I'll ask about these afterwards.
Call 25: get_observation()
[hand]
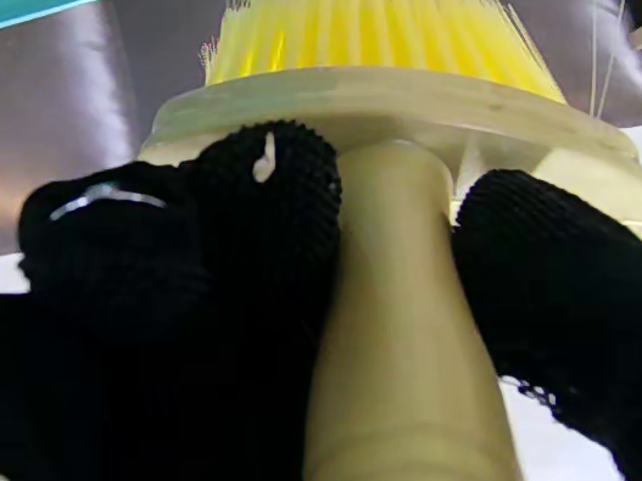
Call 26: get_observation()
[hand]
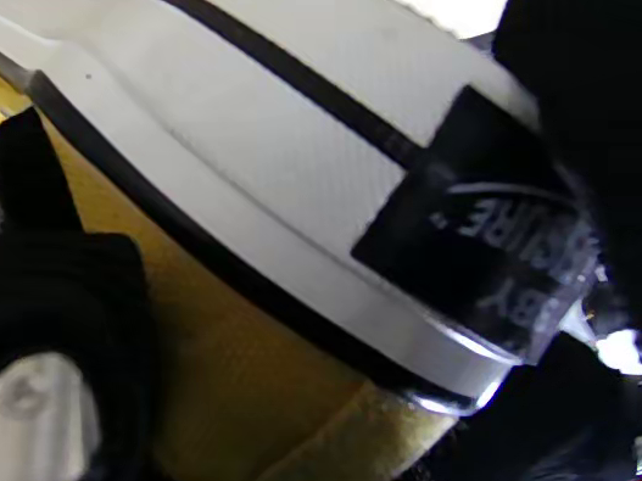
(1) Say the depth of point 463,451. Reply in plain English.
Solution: Point 463,451 appears at a camera distance of 21.9 cm.
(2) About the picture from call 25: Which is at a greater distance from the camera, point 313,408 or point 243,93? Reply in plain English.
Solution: Comparing point 243,93 and point 313,408, the more distant object is point 243,93.
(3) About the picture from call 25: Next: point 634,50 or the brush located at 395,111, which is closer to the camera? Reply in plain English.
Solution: Point 634,50 and the brush located at 395,111 differ in depth, and the closer of them is the brush located at 395,111.
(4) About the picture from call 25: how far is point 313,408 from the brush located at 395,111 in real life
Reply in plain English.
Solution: In the real scene, the brush located at 395,111 and point 313,408 are separated by 4.9 cm, point to point.
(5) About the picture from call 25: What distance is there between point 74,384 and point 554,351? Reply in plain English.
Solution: Going straight from point 74,384 to point 554,351 covers 5.0 cm.
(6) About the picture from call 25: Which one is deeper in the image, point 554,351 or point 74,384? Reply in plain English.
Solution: Comparing how far point 74,384 and point 554,351 are from the camera, the farther is point 554,351.
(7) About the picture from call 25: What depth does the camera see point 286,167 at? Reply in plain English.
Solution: Looking through the camera, point 286,167 is about 7.4 cm away.
